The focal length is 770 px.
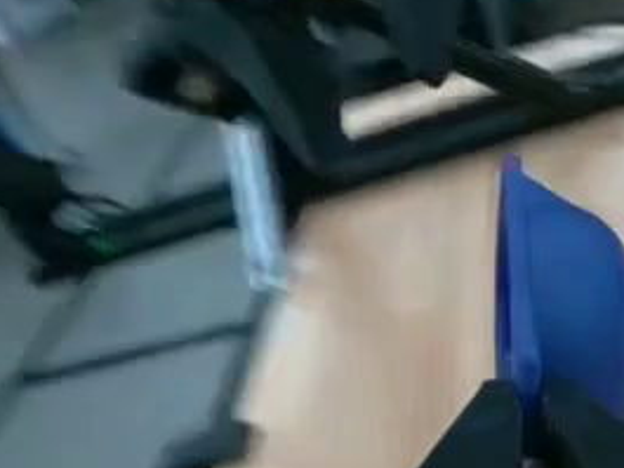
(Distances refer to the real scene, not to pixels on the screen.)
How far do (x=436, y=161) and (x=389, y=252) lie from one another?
4.40 inches

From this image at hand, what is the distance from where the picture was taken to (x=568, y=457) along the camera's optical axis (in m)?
0.075

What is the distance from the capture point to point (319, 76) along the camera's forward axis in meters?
0.245

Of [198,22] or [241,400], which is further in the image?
[241,400]

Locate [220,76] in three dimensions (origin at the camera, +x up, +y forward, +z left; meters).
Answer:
(0.061, 0.310, 0.034)

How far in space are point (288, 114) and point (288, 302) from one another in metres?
0.302

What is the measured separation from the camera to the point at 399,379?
1.351 ft

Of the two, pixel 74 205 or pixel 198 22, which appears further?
pixel 74 205

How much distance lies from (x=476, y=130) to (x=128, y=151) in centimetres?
332.2

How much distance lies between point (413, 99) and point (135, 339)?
6.096 feet

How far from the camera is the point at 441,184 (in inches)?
22.48

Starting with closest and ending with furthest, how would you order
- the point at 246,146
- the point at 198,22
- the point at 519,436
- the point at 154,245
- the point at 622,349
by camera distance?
the point at 519,436 < the point at 622,349 < the point at 198,22 < the point at 246,146 < the point at 154,245

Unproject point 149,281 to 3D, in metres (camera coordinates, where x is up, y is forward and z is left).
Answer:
(-0.163, 2.687, 0.532)

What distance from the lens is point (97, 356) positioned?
2.429 m

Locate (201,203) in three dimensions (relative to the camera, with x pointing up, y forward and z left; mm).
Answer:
(26, 705, 94)

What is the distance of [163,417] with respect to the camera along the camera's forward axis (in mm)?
1995

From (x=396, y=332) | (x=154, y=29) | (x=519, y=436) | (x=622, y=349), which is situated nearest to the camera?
(x=519, y=436)

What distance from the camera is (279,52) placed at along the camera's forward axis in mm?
249

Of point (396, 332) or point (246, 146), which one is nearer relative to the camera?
point (396, 332)

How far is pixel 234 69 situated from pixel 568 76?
0.394 metres

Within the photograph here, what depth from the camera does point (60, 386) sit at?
7.800 feet

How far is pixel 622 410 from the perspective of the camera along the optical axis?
111mm
